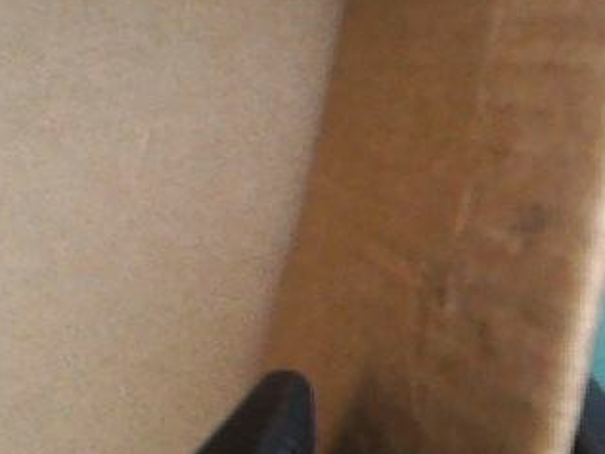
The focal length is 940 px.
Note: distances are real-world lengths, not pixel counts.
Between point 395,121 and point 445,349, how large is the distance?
0.038m

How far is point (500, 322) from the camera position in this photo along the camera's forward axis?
0.297ft

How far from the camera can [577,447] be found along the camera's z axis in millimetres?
97

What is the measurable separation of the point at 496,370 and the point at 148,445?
120mm

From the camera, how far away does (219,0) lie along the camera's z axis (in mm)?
189

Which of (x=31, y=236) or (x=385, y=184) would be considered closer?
(x=385, y=184)

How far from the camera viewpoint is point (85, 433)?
0.652 feet

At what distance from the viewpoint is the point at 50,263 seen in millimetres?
199

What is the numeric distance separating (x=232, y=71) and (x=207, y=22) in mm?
11

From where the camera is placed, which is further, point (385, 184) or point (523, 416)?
point (385, 184)

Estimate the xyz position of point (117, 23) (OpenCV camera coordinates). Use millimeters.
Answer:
(-37, -41, 194)

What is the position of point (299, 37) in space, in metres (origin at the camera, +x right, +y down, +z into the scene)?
(-0.001, -0.038, 0.187)

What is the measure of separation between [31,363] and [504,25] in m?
0.137

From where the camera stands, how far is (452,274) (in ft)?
0.335

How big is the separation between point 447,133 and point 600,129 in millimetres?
32

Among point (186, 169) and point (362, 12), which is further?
point (186, 169)

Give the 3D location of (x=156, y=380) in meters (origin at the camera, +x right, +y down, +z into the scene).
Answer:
(-0.029, 0.030, 0.195)

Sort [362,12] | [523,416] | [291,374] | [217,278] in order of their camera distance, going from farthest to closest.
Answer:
[217,278], [362,12], [291,374], [523,416]

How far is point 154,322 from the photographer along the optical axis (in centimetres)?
19.5

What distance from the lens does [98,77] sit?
0.641 feet

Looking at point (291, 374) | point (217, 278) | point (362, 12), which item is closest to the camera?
point (291, 374)

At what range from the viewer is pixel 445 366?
0.102 metres

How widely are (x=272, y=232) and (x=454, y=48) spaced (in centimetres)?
8.7
